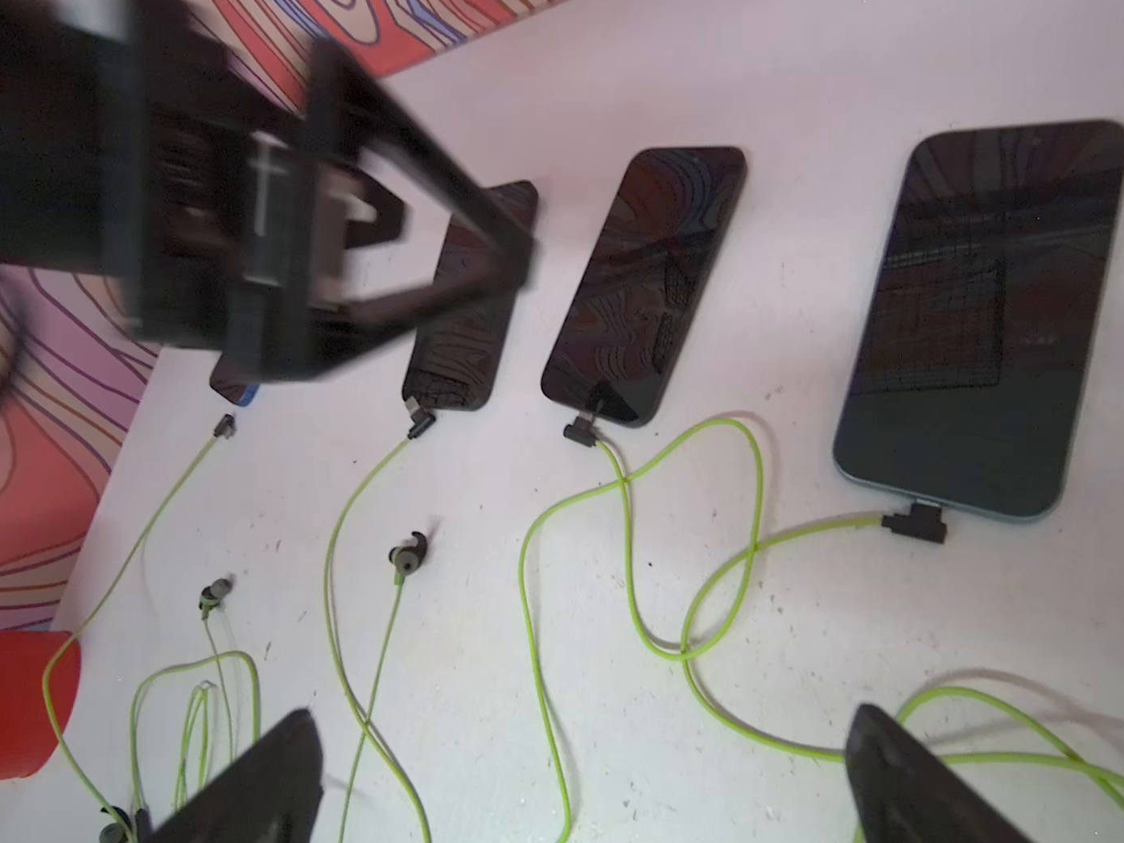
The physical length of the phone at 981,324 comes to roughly 15 centimetres.
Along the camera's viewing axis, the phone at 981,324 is 21 centimetres out.
